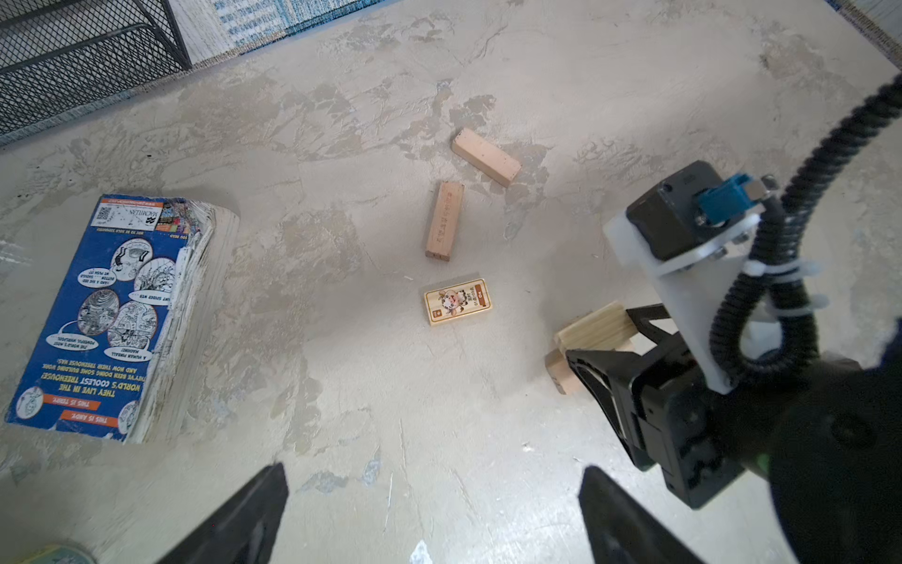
left/right shift for the book at [108, 379] = left 26.5 centimetres
approach-axis distance from the jaw tips to the book at [108, 379] = 13.8 centimetres
